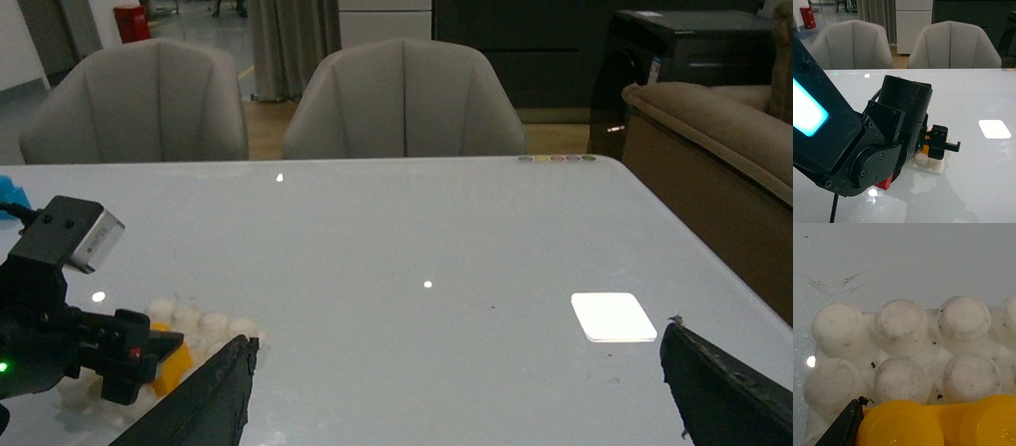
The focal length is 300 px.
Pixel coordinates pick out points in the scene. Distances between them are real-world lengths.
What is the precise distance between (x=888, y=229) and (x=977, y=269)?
7.2 centimetres

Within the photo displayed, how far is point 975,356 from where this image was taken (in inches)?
5.29

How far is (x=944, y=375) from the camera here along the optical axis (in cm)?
13.3

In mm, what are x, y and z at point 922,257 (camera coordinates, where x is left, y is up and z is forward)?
(-13, 53, 204)

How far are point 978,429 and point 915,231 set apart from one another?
0.552 feet

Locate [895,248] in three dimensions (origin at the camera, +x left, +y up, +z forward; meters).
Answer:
(0.006, 0.060, 0.209)

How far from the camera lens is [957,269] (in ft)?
0.65

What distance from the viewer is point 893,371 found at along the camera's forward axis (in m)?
0.13

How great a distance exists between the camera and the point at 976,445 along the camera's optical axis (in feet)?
0.27

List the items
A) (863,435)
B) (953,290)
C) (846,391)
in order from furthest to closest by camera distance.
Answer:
(953,290) → (846,391) → (863,435)

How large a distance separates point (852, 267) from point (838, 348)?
0.08 metres

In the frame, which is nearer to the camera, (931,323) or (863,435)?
(863,435)

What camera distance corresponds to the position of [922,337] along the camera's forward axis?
14.3 centimetres

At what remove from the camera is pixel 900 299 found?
0.502 feet

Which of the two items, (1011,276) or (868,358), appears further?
(1011,276)

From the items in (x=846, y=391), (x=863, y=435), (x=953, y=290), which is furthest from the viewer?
(x=953, y=290)

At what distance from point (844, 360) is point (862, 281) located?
7.3 centimetres

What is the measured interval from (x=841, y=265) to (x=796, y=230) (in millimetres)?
51

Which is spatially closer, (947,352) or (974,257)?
(947,352)

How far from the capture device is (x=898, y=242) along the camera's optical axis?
21.2 centimetres

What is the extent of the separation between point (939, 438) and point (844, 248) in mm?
165

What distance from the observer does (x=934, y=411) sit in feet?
0.31

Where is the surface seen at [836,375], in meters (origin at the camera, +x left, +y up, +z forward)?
(0.030, -0.019, 0.135)
